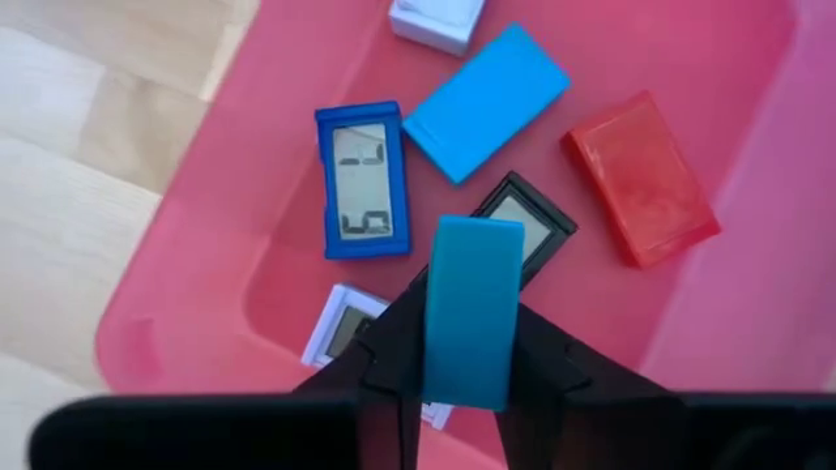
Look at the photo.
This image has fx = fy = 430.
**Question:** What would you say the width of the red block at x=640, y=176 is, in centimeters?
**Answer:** 3.5 cm

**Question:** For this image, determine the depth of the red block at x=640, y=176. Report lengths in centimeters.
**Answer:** 16.3 cm

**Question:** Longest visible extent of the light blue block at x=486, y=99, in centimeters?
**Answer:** 6.2 cm

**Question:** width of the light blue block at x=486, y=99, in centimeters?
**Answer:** 3.4 cm

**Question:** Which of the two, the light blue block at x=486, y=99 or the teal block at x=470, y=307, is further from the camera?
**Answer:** The light blue block

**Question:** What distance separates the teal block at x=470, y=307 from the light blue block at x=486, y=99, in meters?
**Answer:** 0.114 m

